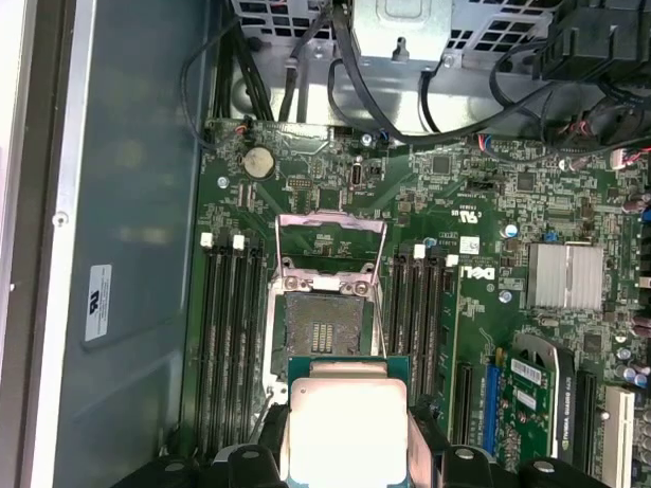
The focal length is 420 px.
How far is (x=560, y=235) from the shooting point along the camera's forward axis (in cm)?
28.3

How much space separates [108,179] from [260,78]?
16.6 centimetres

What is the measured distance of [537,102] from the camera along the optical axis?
28.3cm

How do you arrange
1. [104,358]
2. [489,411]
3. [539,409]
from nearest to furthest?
[104,358], [539,409], [489,411]

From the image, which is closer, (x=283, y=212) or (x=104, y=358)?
(x=104, y=358)

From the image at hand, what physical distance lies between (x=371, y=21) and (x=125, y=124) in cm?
12.6

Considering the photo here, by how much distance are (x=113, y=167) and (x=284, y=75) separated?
0.171 metres

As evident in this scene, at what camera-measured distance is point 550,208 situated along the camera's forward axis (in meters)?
0.285

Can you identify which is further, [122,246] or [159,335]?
[159,335]

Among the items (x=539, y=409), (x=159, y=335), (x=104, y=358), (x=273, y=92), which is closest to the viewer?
(x=104, y=358)

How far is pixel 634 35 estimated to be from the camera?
8.37 inches

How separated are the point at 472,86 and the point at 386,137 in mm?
88

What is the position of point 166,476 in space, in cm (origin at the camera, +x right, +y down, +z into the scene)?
(-3.7, 5.4, 9.6)

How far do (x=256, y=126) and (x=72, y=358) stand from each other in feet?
0.613

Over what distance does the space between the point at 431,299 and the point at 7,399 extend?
22.6 centimetres

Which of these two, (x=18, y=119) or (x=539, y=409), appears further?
(x=18, y=119)

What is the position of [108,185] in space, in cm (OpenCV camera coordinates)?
(-8.8, -2.4, 16.9)

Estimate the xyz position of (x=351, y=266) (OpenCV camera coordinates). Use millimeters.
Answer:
(18, 15, 283)

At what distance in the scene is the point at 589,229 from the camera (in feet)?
0.928

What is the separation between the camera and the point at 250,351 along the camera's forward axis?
27.8cm

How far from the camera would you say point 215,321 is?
11.00 inches

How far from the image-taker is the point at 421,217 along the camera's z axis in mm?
285

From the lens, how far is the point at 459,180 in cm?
28.6
